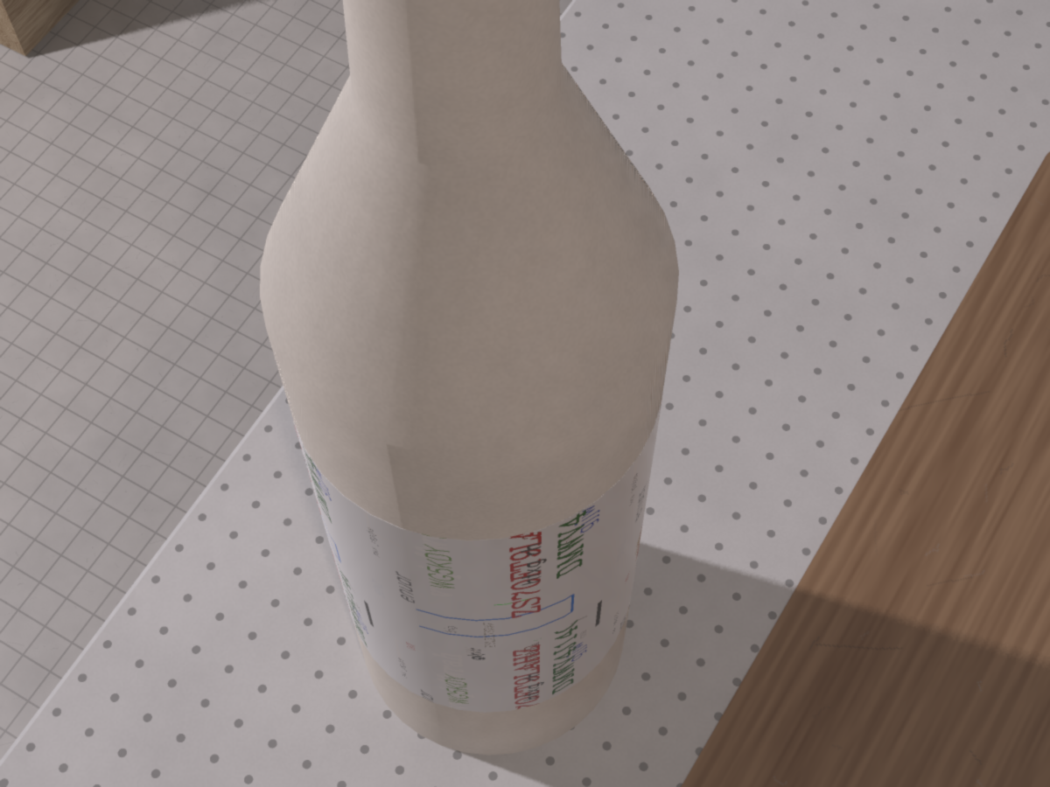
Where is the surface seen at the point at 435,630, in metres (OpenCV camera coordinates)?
(-0.020, 0.052, 0.336)

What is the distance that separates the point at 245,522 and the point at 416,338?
0.23m

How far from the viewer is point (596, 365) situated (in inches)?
10.02

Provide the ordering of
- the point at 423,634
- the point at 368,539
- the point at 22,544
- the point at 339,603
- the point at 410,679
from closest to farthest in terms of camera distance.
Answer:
1. the point at 368,539
2. the point at 423,634
3. the point at 410,679
4. the point at 339,603
5. the point at 22,544

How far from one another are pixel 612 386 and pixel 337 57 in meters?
1.35

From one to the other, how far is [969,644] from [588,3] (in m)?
0.27

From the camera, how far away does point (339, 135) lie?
0.23 meters

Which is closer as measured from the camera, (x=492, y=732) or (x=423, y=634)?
(x=423, y=634)

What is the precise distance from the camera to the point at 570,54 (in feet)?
1.78

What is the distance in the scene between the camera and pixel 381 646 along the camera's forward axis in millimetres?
371

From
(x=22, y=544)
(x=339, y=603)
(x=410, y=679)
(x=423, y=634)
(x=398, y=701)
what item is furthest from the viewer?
(x=22, y=544)

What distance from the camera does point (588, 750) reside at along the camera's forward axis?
0.42 m

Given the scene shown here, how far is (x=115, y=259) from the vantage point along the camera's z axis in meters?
1.44

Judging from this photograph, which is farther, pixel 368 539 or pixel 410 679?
pixel 410 679

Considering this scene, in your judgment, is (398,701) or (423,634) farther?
(398,701)

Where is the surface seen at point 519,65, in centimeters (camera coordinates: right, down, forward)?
(-0.1, -4.5, 20.9)

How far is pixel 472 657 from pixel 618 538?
0.05m

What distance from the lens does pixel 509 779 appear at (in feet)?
1.37

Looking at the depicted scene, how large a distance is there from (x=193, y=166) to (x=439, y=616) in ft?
4.04

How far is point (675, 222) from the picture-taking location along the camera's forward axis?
50.6 centimetres

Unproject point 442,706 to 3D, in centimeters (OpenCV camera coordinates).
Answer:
(-2.1, 8.0, 38.7)

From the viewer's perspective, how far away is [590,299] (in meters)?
0.25

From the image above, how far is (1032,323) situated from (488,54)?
328 mm
